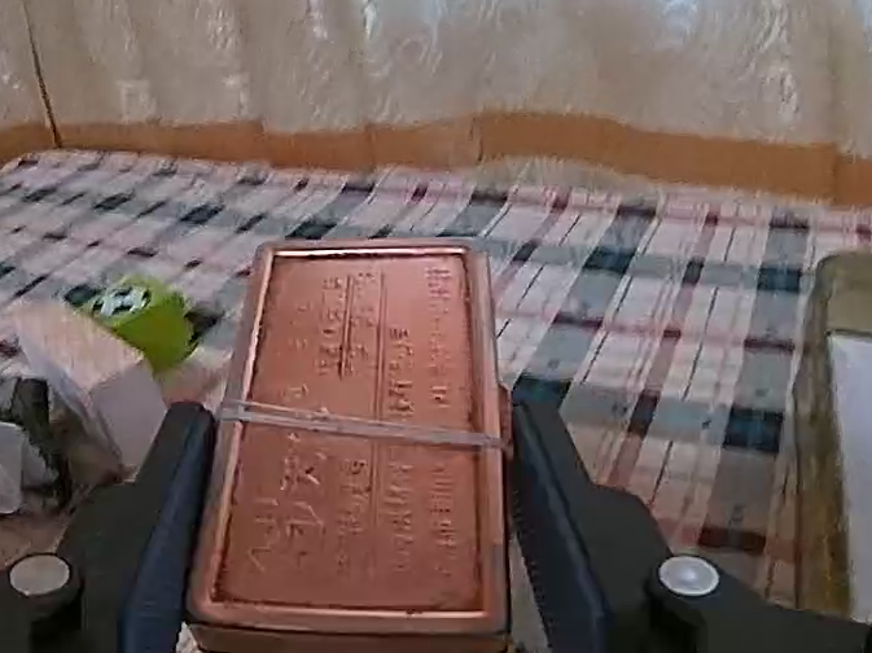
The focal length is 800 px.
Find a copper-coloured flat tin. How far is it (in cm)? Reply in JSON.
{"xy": [362, 439], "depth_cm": 11.1}
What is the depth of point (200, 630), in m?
0.09
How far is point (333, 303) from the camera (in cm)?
13.2
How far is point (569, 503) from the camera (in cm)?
9.2
